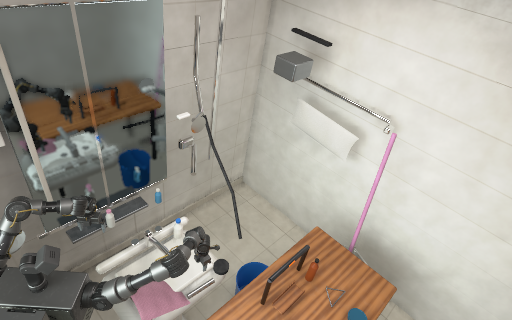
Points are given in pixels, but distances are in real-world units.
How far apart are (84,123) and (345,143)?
5.883ft

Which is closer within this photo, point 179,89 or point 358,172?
point 179,89

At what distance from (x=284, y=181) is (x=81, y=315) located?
232.6cm

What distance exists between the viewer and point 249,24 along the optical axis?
269.7 cm

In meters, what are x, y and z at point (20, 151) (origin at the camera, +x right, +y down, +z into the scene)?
(-1.227, -0.044, 1.680)

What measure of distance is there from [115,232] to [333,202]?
2.016 metres

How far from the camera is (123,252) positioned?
6.378ft

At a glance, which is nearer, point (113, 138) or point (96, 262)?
point (113, 138)

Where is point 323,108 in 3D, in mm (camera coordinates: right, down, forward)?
(579, -442, 2768)

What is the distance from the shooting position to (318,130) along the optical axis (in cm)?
261.6

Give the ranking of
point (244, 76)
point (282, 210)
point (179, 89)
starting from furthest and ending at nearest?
1. point (282, 210)
2. point (244, 76)
3. point (179, 89)

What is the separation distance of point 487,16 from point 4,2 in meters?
2.361

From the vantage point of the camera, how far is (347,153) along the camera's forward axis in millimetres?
2521

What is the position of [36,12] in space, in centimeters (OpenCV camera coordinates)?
(-96.2, -64.6, 141.4)

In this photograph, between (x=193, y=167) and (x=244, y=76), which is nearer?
(x=193, y=167)

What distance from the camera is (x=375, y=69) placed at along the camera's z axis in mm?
2330

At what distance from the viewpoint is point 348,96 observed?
2.560 m

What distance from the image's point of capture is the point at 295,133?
10.165 ft

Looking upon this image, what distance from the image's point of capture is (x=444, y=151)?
2.204 meters

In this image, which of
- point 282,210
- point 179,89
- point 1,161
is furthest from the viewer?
point 282,210

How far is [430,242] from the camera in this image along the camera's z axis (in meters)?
2.525

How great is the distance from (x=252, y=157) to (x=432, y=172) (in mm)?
1904

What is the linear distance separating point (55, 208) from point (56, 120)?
50.3 cm
